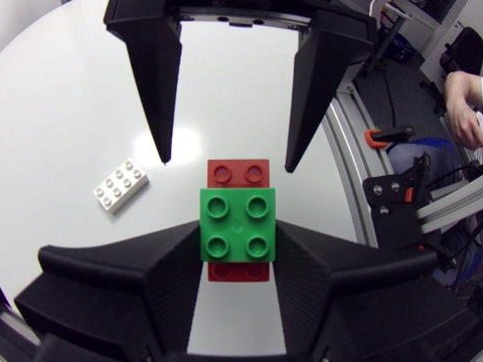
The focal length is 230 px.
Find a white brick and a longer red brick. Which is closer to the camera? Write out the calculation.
White brick: pixel (121, 185), depth ~ 23.8 cm
Longer red brick: pixel (237, 173), depth ~ 12.0 cm
Comparison: 12.0 < 23.8
Closer to the camera: longer red brick
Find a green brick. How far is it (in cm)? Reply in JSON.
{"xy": [237, 223], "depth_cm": 9.6}
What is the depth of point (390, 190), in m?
0.257
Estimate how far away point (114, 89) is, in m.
0.321
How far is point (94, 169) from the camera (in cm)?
25.9
